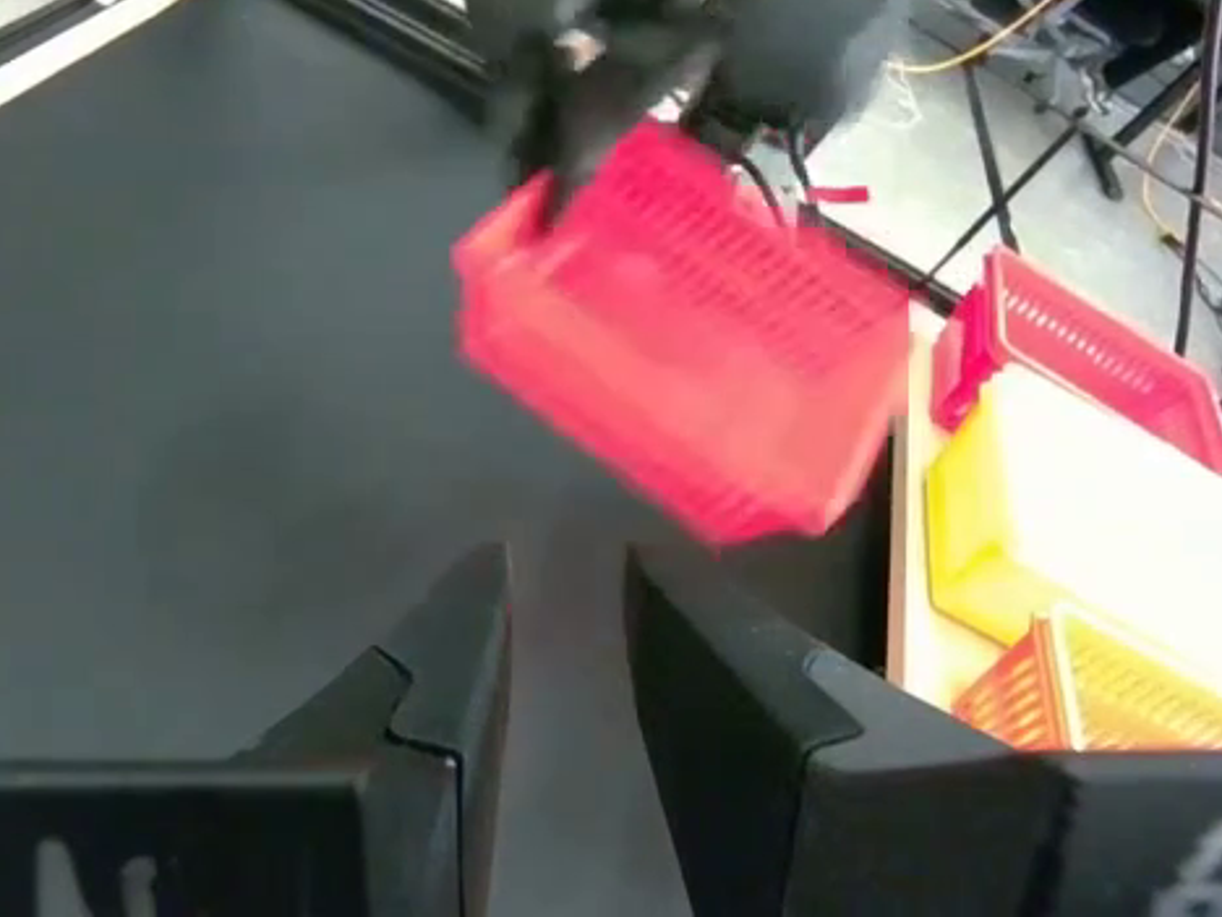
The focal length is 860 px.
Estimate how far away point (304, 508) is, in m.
0.343
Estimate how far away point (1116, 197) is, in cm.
357.0
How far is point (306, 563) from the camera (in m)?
0.329
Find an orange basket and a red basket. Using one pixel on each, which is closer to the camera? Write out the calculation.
Orange basket: at (1113, 704), depth ≈ 33.4 cm
Red basket: at (1024, 320), depth ≈ 49.7 cm
Compare the depths: 33.4 < 49.7
Closer to the camera: orange basket
